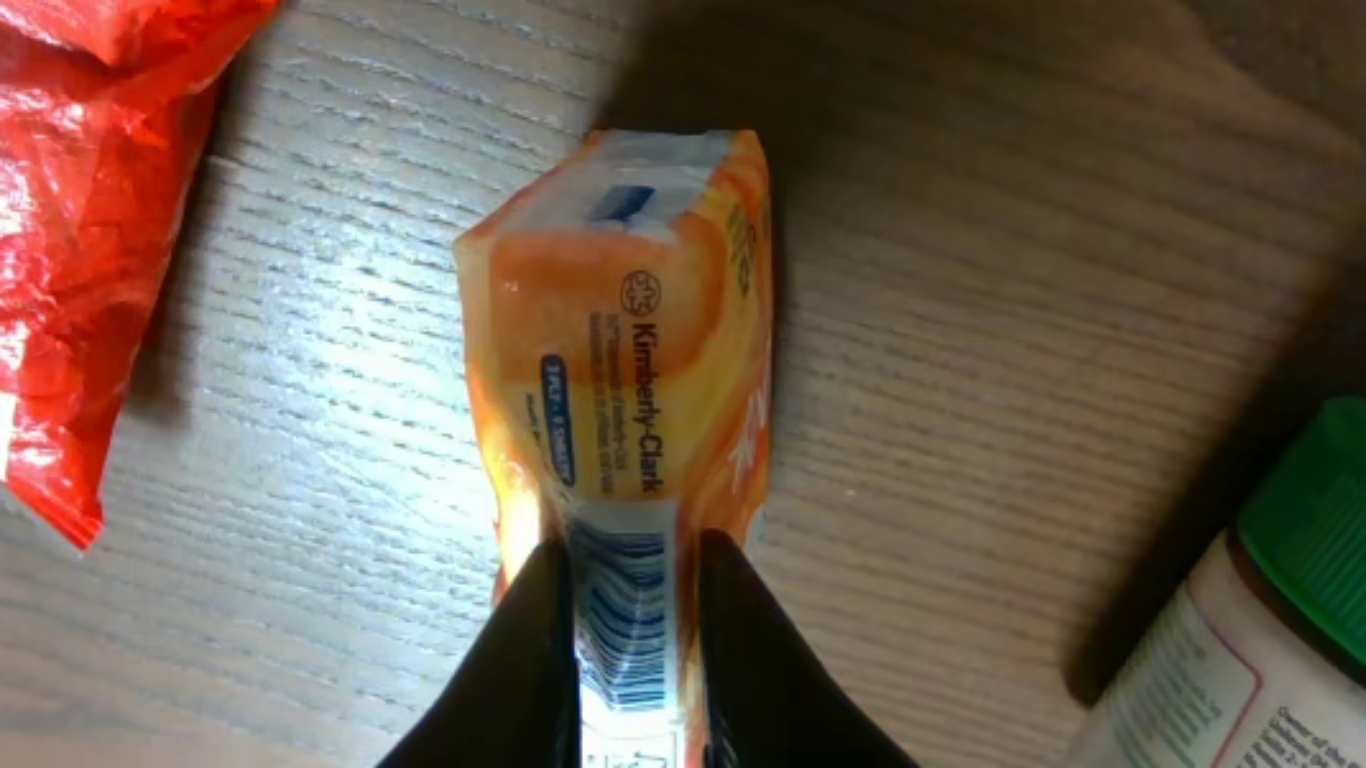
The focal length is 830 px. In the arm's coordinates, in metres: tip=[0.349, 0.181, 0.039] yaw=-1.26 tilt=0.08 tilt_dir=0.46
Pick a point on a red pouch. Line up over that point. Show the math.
Red pouch: at (1, 151)
Where the gripper would land: (613, 609)
Offset right in the image: about -0.075 m
Offset up in the image: about 0.049 m
Image right, in the arm's axes = (cos(yaw), sin(yaw)) = (cos(-1.26), sin(-1.26)) = (0.306, -0.952)
Image up, in the arm's axes = (-sin(yaw), cos(yaw)) = (0.952, 0.306)
Move = offset right * image right + offset up * image up = -0.075 * (0.306, -0.952) + 0.049 * (0.952, 0.306) = (0.024, 0.086) m
Target = tip + move = (0.349, 0.181) + (0.024, 0.086) = (0.373, 0.267) m
Distance to move = sqrt(0.024^2 + 0.086^2) = 0.089 m
Lined up before the move (within 0.02 m)? 0.089 >= 0.02, so no
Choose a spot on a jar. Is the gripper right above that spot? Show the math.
Jar: at (1277, 677)
Where the gripper would land: (613, 609)
Offset right in the image: about 0.087 m
Offset up in the image: about -0.019 m
Image right, in the arm's axes = (cos(yaw), sin(yaw)) = (cos(-1.26), sin(-1.26)) = (0.306, -0.952)
Image up, in the arm's axes = (-sin(yaw), cos(yaw)) = (0.952, 0.306)
Move = offset right * image right + offset up * image up = 0.087 * (0.306, -0.952) + (-0.019) * (0.952, 0.306) = (0.009, -0.089) m
Target = tip + move = (0.349, 0.181) + (0.009, -0.089) = (0.358, 0.092) m
Distance to move = sqrt(0.009^2 + (-0.089)^2) = 0.089 m
Lined up (within 0.02 m)? 0.089 >= 0.02, so no
